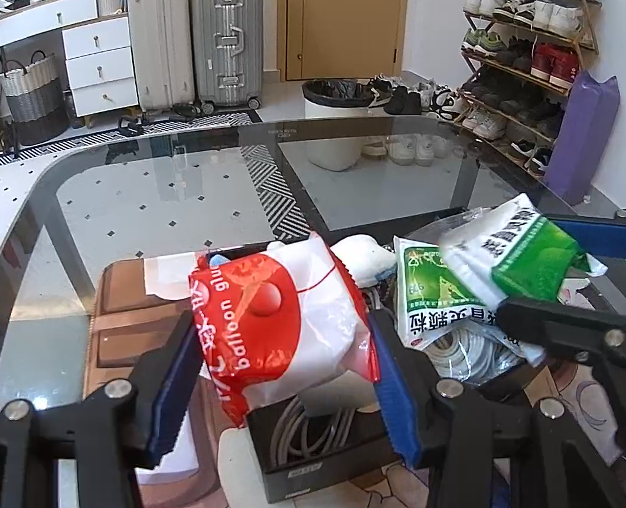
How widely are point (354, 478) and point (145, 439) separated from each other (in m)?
0.144

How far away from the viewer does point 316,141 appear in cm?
50.4

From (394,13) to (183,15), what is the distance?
5.041ft

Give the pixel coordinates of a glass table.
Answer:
(181,186)

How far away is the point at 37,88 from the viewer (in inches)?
50.59

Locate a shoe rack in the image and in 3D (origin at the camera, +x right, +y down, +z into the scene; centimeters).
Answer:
(524, 51), at (97.8, -88.0, 124.3)

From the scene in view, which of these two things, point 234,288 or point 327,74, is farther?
point 327,74

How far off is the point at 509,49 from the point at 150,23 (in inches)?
66.16

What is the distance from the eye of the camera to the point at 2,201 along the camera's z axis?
1061 millimetres

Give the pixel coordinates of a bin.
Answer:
(335, 110)

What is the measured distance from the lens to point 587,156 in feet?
3.657

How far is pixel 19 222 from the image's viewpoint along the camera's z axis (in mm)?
312

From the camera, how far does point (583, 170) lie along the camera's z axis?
1.160 meters

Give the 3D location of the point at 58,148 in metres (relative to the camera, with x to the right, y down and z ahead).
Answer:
(-1.250, -0.498, 1.410)

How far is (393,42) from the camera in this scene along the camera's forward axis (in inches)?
89.18

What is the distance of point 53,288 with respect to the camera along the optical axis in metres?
0.250

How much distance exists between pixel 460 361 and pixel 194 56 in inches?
71.95

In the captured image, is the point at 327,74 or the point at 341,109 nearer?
the point at 341,109

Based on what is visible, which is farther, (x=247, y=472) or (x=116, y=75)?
(x=116, y=75)

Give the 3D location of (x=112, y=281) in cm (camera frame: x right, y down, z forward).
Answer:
(-16.0, 2.5, 26.0)
